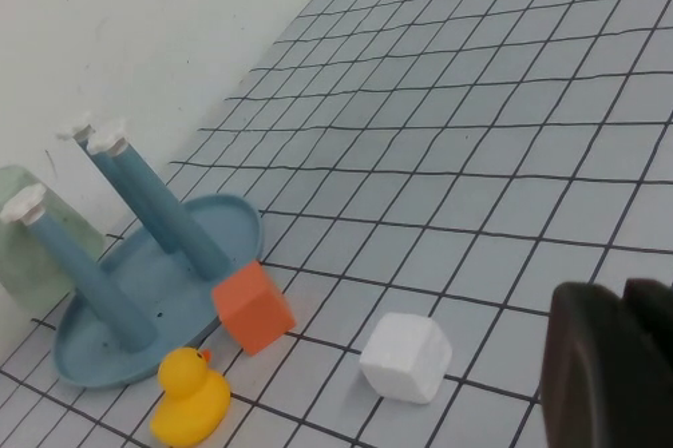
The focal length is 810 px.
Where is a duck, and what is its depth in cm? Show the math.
Location: (191, 408)
Edges: (164, 394), (227, 405)
Apparent span = sqrt((227 - 164)**2 + (405 - 394)**2) = 64 px
True span ~ 3.8 cm
Depth = focal length * true span / apparent span = 810 * 3.8 / 64 = 48.1 cm
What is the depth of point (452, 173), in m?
0.558
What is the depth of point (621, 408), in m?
0.080
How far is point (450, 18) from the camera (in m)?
0.763
